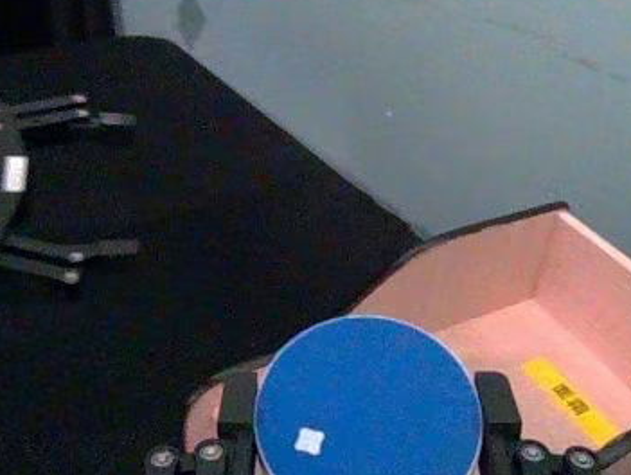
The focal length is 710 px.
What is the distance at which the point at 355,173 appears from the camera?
0.598 m

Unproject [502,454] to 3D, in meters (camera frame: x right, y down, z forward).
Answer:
(0.037, 0.043, 0.143)

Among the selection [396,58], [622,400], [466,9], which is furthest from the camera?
[396,58]

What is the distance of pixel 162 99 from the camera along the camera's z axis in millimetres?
698

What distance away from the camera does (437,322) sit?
13.16 inches

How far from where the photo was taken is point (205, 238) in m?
0.522

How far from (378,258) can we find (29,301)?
0.236m

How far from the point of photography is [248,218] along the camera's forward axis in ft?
1.793

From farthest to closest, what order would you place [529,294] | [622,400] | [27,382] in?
[27,382], [529,294], [622,400]

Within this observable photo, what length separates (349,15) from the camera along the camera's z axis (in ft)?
1.756

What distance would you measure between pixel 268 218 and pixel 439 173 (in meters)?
0.135

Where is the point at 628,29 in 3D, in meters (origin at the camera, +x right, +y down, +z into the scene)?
(0.160, -0.106, 0.348)

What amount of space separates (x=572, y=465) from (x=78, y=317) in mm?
369

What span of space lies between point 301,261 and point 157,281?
0.100 m

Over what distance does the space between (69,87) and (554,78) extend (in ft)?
1.633

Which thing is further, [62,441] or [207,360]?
[207,360]

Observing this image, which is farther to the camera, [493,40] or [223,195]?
[223,195]

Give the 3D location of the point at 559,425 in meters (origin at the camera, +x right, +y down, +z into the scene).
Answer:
(0.102, 0.078, 0.299)

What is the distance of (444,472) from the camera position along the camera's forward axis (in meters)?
0.141

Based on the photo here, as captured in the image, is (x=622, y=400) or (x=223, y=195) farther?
(x=223, y=195)

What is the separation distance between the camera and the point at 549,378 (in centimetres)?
31.8

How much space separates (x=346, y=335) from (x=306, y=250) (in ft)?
1.185

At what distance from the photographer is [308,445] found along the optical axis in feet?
0.477
